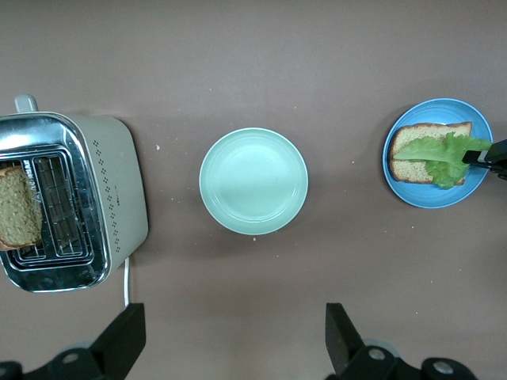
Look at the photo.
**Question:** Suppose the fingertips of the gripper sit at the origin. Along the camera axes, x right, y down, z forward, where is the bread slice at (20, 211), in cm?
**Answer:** -30.6, -3.8, 24.3

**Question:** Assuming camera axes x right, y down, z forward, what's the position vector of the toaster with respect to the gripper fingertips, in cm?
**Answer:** -22.2, -10.8, 23.4

